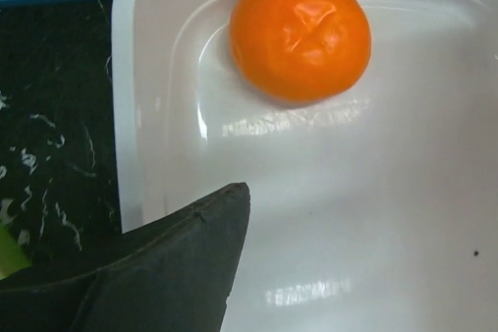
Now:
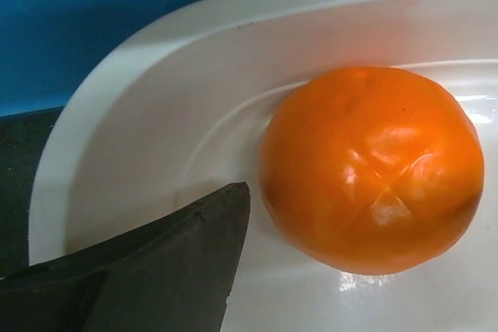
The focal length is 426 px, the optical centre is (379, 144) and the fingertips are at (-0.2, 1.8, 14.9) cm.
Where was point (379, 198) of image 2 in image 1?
[304, 36]
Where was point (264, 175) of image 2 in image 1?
[231, 44]
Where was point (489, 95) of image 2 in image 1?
[381, 9]
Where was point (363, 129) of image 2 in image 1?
out of view
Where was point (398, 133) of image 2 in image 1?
[318, 1]
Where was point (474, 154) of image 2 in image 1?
[365, 28]
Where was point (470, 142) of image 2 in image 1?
[362, 20]
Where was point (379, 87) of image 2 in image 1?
out of view
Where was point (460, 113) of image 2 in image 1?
[358, 5]
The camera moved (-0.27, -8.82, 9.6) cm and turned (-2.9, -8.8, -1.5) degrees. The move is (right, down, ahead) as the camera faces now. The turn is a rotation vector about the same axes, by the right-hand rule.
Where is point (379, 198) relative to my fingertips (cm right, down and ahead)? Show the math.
Match in image 1: (304, 36)
Lens distortion: small
With the camera's turn undone = (304, 36) rotated by (2.9, 8.8, 1.5) degrees = (373, 13)
Disparity in y = 13 - 198 = -185 px
Pixels from centre = 13 - 144 = -131 px
Depth = (focal length * move down - pixels from centre * move ahead) / disparity = (426 * (-8.82) - (-131) * 9.6) / (-185) = (-3757.32 - (-1257.6)) / (-185) = -2499.72 / (-185) = 13.5 cm
Right of the camera = (x - centre x) * depth / focal length = (379 - 379) * 13.5 / 426 = 0.0 cm
Down from the camera = (y - centre y) * depth / focal length = (198 - 144) * 13.5 / 426 = 1.7 cm
Offset = (right, down, depth) - fingertips = (0.0, 1.7, 13.5) - (-0.2, 1.8, 14.9) = (0.2, -0.1, -1.4) cm
Would the fingertips close on that exact spot? maybe
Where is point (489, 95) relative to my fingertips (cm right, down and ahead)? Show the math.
Match in image 1: (381, 9)
Lens distortion: small
With the camera's turn undone = (381, 9) rotated by (2.9, 8.8, 1.5) degrees = (452, -16)
Disparity in y = -16 - 95 = -111 px
Pixels from centre = -16 - 144 = -160 px
Depth = (focal length * move down - pixels from centre * move ahead) / disparity = (426 * (-8.82) - (-160) * 9.6) / (-111) = (-3757.32 - (-1536)) / (-111) = -2221.32 / (-111) = 20.0 cm
Right of the camera = (x - centre x) * depth / focal length = (489 - 379) * 20.0 / 426 = 5.2 cm
Down from the camera = (y - centre y) * depth / focal length = (95 - 144) * 20.0 / 426 = -2.3 cm
Offset = (right, down, depth) - fingertips = (5.2, -2.3, 20.0) - (-0.2, 1.8, 14.9) = (5.4, -4.1, 5.1) cm
Would the fingertips close on that exact spot? no
